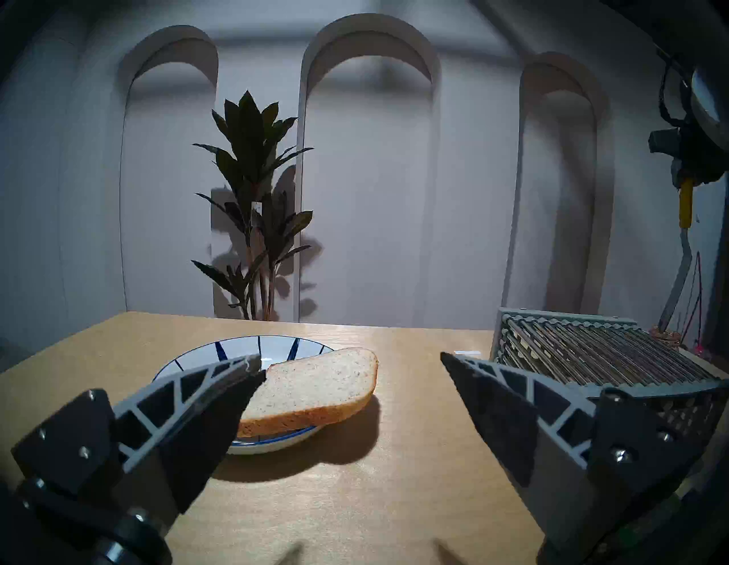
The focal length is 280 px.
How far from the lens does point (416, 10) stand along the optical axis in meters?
1.348

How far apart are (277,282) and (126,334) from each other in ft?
4.012

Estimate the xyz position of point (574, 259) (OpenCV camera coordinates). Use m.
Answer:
(1.571, -0.150, 1.838)

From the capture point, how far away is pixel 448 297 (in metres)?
1.661

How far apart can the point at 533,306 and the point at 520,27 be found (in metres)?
1.873

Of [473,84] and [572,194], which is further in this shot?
[572,194]

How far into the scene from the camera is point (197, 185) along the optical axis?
65.21 inches

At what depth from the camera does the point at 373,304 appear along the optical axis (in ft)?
6.083

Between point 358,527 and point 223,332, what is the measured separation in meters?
0.388

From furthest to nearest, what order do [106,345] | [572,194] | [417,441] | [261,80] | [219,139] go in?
1. [572,194]
2. [219,139]
3. [261,80]
4. [106,345]
5. [417,441]

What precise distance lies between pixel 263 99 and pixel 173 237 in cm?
103.8

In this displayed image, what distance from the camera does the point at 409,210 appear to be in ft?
5.730

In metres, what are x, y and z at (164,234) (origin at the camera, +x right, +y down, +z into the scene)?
(-1.280, -0.298, 1.706)

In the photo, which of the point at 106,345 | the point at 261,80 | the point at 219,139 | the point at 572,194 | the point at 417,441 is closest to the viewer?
the point at 417,441

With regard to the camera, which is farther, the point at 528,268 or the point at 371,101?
the point at 528,268

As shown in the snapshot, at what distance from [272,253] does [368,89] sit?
1.165 m

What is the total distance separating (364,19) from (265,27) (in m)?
0.578

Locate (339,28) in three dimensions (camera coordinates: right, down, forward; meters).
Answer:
(-0.113, -1.495, 1.432)

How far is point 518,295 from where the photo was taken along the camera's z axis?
1.873 meters

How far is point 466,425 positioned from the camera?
26.7cm

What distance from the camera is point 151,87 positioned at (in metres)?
1.520

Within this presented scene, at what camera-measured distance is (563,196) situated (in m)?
1.757
